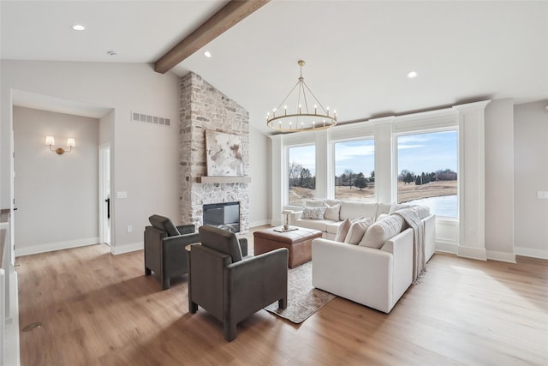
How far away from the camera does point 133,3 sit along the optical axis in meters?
2.99

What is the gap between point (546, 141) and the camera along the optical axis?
4344 millimetres

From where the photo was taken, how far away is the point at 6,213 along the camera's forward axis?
325cm

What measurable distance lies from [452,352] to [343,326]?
0.88 meters

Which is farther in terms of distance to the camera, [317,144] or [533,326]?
[317,144]

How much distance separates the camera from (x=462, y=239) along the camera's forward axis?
4637mm

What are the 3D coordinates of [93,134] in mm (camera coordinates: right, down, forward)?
(-3829, -1037, 5449)

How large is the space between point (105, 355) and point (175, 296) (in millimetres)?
1053

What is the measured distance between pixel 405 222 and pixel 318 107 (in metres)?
3.21

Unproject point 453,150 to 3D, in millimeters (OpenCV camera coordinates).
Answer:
(3396, -616, 4855)

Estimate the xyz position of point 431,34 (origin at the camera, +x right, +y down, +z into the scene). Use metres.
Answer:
(2.06, -1.93, 3.34)

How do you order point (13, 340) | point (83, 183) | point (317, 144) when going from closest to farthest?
1. point (13, 340)
2. point (83, 183)
3. point (317, 144)

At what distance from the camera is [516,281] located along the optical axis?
3.50 m

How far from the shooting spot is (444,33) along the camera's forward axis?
129 inches

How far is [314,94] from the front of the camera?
17.1 feet

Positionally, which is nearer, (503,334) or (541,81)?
(503,334)

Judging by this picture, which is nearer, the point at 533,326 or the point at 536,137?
the point at 533,326

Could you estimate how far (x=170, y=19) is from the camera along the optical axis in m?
3.57

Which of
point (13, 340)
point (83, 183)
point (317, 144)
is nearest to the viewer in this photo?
point (13, 340)

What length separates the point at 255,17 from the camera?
370 cm

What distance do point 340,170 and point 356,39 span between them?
10.8ft

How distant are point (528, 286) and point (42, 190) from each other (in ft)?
25.9

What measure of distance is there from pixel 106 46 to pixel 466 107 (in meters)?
6.05
